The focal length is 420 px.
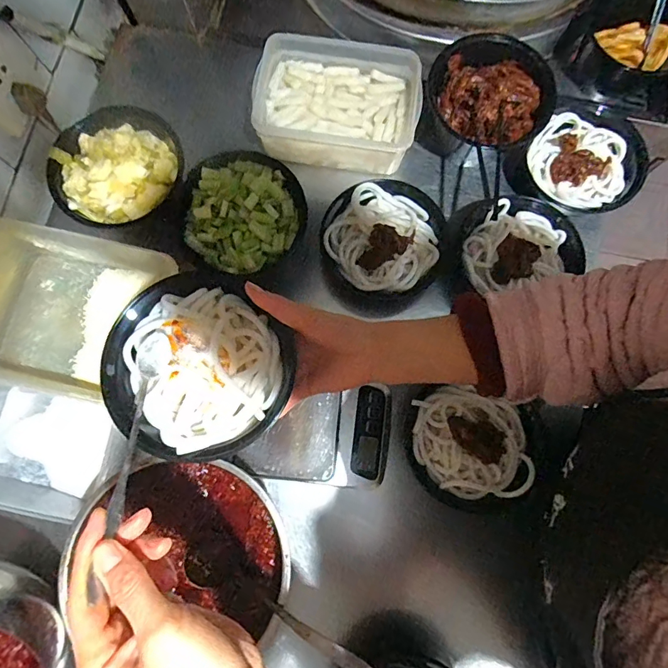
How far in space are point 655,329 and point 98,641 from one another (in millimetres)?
394

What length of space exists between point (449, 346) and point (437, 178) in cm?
36.5

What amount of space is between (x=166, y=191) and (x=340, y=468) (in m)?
0.426

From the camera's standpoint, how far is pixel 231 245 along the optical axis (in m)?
0.527

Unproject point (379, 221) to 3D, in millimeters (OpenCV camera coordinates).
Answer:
(62, -154, 577)

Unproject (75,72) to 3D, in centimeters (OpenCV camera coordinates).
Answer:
(-39.4, -39.9, 64.1)

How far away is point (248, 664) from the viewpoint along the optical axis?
0.249 meters

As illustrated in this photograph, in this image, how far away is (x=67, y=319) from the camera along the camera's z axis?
59.5 cm

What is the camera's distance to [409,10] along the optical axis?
0.676 metres

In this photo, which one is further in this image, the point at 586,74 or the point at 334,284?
the point at 586,74

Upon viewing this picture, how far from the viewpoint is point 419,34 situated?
698 millimetres

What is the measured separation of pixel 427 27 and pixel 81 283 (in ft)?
2.213

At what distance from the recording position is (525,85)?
22.49 inches

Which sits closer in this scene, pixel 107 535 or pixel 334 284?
pixel 107 535

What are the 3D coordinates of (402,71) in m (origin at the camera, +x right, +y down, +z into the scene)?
(0.100, -0.380, 0.608)

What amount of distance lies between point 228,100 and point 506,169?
0.496 metres

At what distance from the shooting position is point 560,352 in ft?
1.116

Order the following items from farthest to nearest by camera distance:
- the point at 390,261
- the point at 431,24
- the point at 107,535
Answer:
the point at 431,24 > the point at 390,261 > the point at 107,535

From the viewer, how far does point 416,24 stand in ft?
2.257

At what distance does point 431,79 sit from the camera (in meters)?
0.587

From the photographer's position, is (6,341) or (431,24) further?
(431,24)

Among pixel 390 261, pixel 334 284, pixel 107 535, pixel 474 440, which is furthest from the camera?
pixel 334 284

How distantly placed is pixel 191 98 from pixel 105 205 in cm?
35.3
